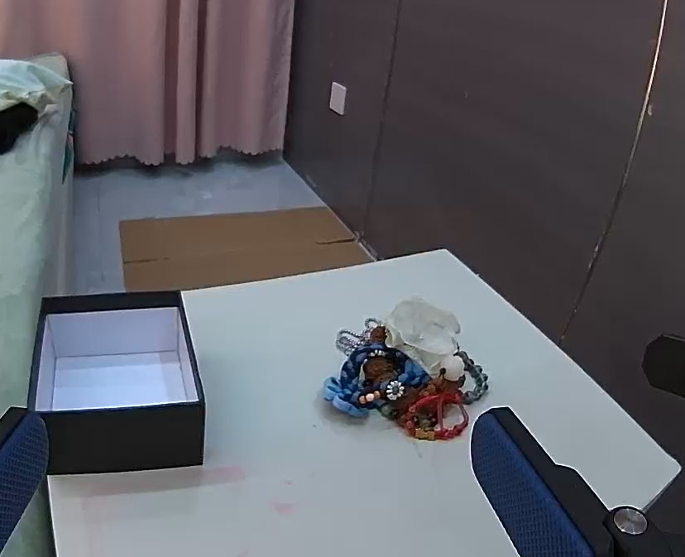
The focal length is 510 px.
Input: Point to the small white table, then give the depth in cm.
Output: x=334, y=555, 26.3 cm
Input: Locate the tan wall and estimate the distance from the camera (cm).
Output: This photo doesn't show any tan wall.
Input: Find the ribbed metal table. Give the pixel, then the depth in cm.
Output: I can't find the ribbed metal table in this picture.
Input: Is point x=46, y=328 nearer than 55 cm to the camera or not? Yes or no?
Output: Yes
